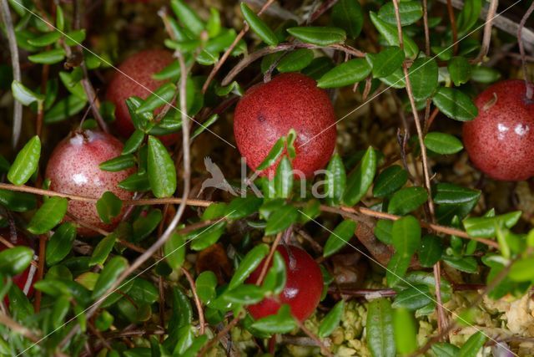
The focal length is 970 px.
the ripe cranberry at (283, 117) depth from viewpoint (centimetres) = 11.3
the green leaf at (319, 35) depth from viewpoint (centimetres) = 11.5
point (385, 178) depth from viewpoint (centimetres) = 11.9
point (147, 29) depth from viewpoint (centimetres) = 15.6
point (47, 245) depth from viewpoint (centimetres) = 11.8
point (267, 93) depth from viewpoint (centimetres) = 11.5
